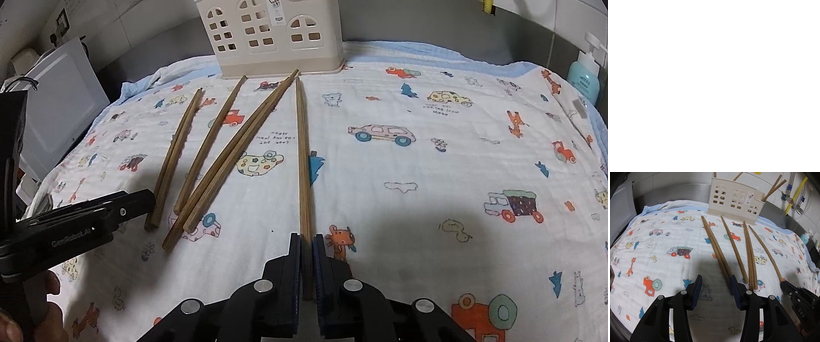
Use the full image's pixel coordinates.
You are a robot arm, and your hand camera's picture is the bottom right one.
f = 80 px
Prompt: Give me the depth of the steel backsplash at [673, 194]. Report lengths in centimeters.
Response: 24.8 cm.

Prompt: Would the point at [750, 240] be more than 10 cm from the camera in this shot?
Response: Yep.

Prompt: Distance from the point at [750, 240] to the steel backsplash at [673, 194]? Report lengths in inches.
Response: 15.1 in.

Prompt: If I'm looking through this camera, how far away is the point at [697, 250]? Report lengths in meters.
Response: 0.160 m.

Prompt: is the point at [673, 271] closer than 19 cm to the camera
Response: Yep.

